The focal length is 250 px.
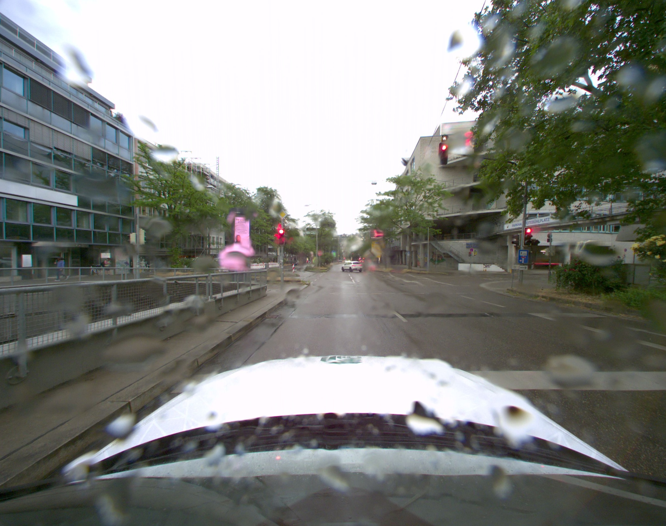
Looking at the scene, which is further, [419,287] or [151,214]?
[151,214]

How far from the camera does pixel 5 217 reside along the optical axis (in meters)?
17.4

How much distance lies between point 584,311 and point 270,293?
35.8ft

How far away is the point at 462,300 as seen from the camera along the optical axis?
32.7ft

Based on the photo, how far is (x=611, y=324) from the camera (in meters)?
5.92

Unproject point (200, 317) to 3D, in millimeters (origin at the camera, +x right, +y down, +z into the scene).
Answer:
(-3129, 1265, 5671)

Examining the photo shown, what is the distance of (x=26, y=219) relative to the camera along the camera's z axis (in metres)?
19.0

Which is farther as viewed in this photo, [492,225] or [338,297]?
[492,225]

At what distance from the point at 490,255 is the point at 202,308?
4065 centimetres

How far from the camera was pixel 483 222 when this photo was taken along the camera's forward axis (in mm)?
42291

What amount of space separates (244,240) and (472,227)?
142 ft

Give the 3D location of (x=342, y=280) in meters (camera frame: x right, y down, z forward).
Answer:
(0.40, 1.55, 20.66)

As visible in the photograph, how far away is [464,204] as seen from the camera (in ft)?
135

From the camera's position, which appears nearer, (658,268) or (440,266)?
(658,268)

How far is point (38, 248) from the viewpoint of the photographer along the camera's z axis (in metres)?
20.2

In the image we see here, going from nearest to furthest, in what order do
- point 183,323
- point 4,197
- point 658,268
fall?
point 183,323, point 658,268, point 4,197

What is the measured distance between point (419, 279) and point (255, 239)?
38.2 m

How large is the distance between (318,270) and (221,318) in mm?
31794

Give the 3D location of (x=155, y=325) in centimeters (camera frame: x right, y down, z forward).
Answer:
(-318, 109, 435)

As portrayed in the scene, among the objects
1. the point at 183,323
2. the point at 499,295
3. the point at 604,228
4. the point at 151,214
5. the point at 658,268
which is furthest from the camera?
the point at 604,228

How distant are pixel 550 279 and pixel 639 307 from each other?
4.23 meters

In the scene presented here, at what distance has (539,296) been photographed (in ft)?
33.6

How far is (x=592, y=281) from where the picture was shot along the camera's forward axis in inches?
382
